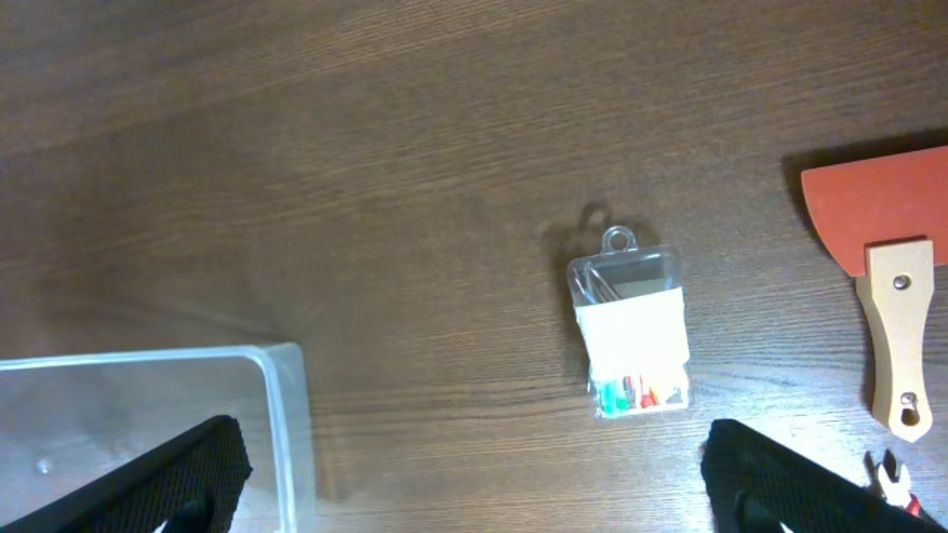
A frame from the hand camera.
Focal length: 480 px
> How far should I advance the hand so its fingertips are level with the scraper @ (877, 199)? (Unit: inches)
Something like 8.3 in.
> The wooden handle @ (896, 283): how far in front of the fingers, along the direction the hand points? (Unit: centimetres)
About 19.3 cm along the axis.
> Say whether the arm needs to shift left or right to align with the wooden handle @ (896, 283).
That's right.
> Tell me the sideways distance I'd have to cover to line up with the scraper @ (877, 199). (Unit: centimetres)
Roughly 24.7 cm to the right.
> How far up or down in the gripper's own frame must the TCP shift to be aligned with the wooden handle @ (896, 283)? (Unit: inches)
The gripper should go 2.4 in down.
